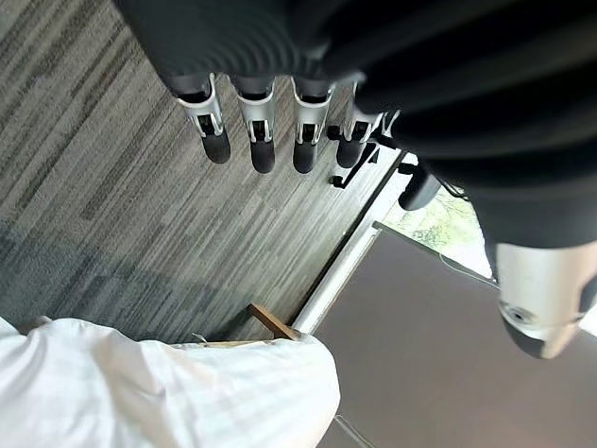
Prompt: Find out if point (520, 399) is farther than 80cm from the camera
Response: yes

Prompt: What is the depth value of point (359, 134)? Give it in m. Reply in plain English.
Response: The camera is separated from point (359, 134) by 0.143m.

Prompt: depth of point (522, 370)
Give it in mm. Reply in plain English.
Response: The distance between the lens and point (522, 370) is 1284mm.

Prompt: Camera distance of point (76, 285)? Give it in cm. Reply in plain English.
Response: Point (76, 285) lies at roughly 74.7cm from the camera.

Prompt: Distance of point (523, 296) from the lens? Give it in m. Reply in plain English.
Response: From the viewpoint of this photo, point (523, 296) is 0.095m away.

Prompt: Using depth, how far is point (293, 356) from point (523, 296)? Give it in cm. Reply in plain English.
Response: From point (293, 356) to point (523, 296) it is 87.4cm.

